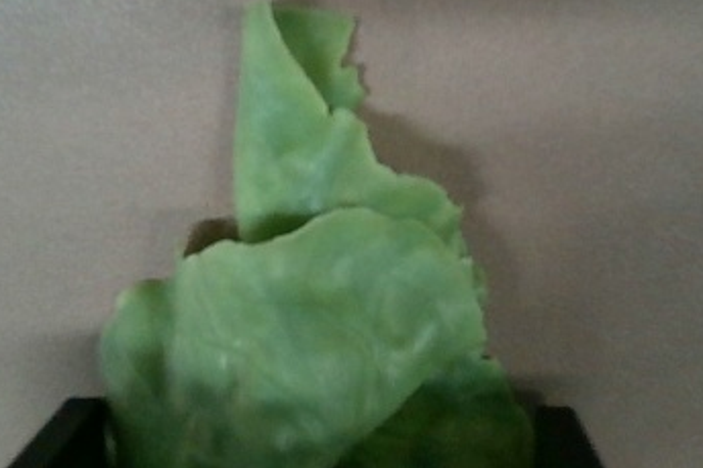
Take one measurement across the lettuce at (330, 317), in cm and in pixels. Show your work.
True span ≈ 6.0 cm
Opposite edges: (113, 317), (481, 317)
Apparent span = 481 − 113 = 368 px
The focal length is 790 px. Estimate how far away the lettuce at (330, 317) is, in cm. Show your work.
Distance from the camera = focal length × true span / apparent span = 790 × 6.0 / 368 = 12.9 cm
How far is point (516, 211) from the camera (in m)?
0.136
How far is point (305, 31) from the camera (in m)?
0.125
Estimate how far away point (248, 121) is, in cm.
12.3
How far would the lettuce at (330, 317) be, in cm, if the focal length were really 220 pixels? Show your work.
Distance from the camera = focal length × true span / apparent span = 220 × 6.0 / 368 = 3.6 cm
